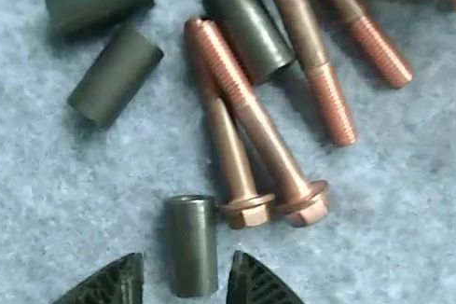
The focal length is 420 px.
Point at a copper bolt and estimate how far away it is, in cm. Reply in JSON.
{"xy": [301, 200], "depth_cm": 13.7}
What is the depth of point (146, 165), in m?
0.154
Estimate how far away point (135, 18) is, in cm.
15.0
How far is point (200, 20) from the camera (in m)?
0.141
